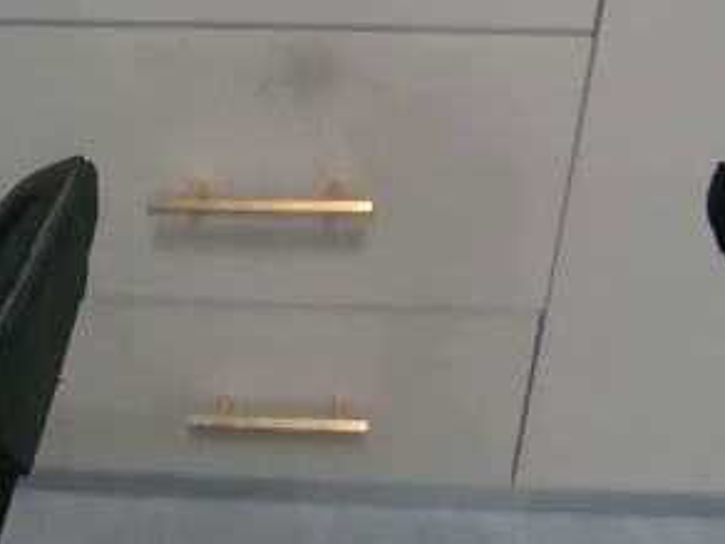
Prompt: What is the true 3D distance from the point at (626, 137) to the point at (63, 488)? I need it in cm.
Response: 67.3

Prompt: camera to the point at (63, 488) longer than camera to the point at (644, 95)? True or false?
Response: True.

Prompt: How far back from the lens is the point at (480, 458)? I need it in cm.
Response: 83.8

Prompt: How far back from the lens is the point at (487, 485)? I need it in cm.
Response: 86.2

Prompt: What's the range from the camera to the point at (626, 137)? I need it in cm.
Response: 57.4

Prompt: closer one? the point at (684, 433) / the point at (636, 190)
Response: point at (636, 190)

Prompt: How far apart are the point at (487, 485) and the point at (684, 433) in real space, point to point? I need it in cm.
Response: 20.2

